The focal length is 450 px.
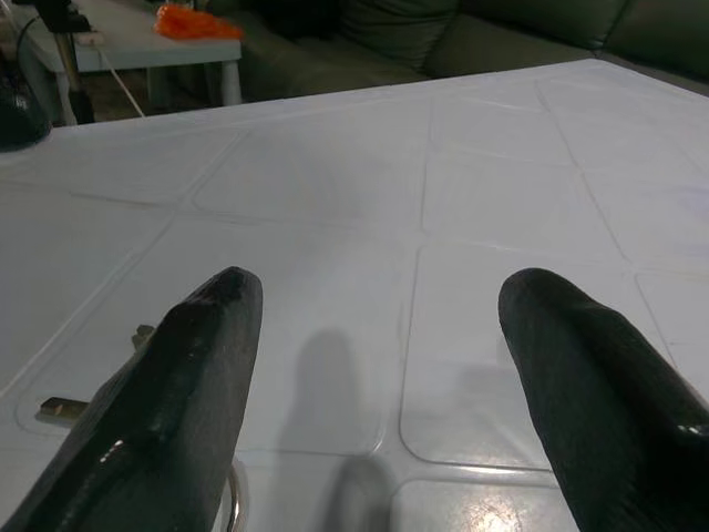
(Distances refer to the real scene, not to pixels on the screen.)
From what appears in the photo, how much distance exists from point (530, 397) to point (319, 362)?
7.5cm

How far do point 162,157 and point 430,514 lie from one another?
207 millimetres

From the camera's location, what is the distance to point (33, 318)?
148 millimetres

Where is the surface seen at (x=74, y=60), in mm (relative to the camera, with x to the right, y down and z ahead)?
(-557, -398, 881)

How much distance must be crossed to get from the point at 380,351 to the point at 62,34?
1003 millimetres

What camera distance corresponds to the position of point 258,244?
19.3 cm

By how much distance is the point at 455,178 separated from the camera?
267 mm

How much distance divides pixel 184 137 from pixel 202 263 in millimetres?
107

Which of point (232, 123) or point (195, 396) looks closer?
point (195, 396)

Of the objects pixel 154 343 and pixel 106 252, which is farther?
pixel 106 252

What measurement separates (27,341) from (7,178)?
0.332 feet

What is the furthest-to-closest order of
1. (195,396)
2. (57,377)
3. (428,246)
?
(428,246) > (57,377) > (195,396)

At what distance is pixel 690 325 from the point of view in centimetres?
19.7

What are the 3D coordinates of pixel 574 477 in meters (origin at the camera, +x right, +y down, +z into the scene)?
(0.036, 0.036, 0.074)

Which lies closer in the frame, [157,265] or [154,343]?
[154,343]

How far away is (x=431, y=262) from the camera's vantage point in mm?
202

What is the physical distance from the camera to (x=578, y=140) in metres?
0.349

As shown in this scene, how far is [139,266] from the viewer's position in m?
0.174

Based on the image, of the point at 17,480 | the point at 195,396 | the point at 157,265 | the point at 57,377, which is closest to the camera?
the point at 195,396

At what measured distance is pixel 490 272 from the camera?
0.669 feet

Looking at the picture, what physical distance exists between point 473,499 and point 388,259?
10.2cm

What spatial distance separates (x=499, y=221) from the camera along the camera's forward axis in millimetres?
238

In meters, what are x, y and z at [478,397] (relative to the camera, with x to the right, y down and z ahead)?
(0.041, 0.046, 0.151)
